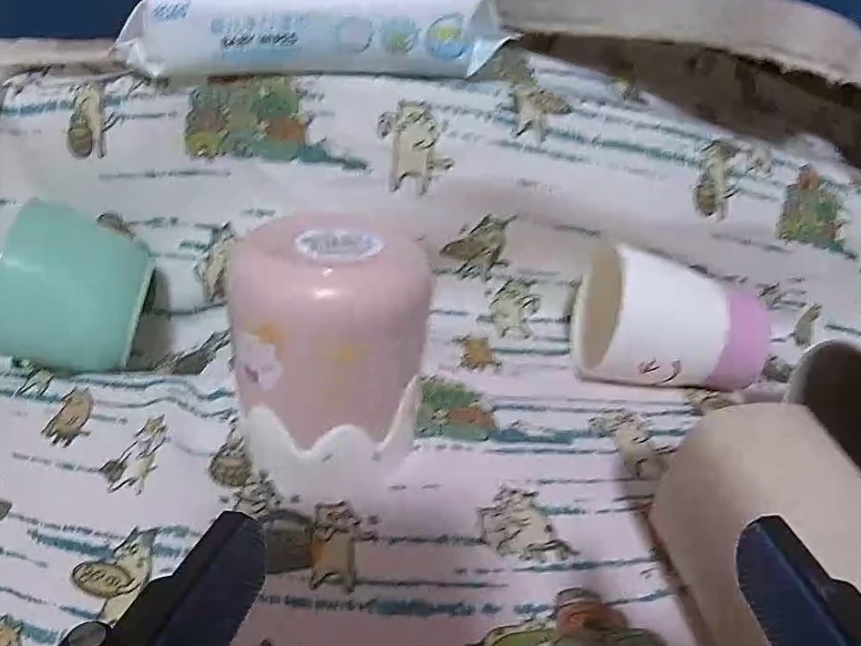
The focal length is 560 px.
(1) The mint cup near (68, 284) is the destination. Which way should the pink cup near (327, 348) be pushed: left or right?
A: left
B: right
Solution: A
(2) Vertically in the image, from the beige tumbler to the white-and-pink cup near (663, 330): up or down?
A: down
B: up
Solution: B
(3) Which way across the photo must the pink cup near (327, 348) be dragged so that it reaches the white-and-pink cup near (663, 330)? Choose right or left.
A: right
B: left
Solution: A
(4) Up or down: where is the beige tumbler in the image relative to the mint cup near (68, 284)?
A: down
B: up
Solution: A
(5) Horizontally, relative to the beige tumbler, is the mint cup near (68, 284) left or right in the picture?
A: right
B: left
Solution: B
(6) Which way in the image, up or down, should the robot move the beige tumbler to put it at the pink cup near (327, 348)?
A: down
B: up
Solution: B
